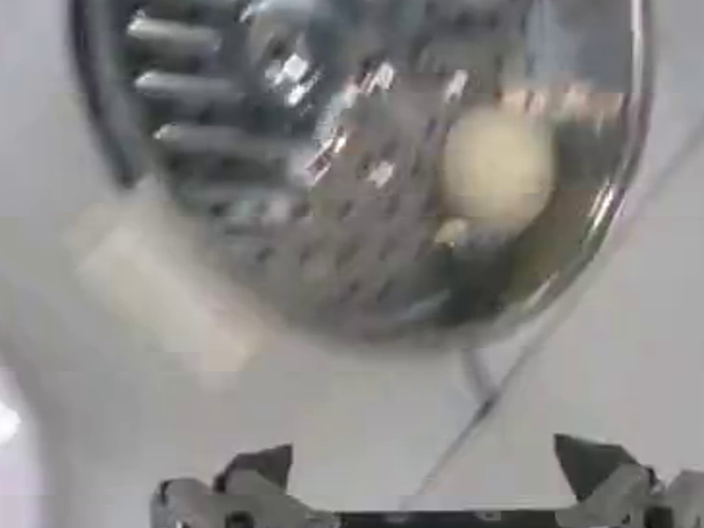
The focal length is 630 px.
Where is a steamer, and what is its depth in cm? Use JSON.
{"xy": [354, 115], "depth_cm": 34.5}
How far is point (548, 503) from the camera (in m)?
0.651
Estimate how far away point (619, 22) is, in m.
0.359
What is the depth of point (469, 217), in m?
0.372
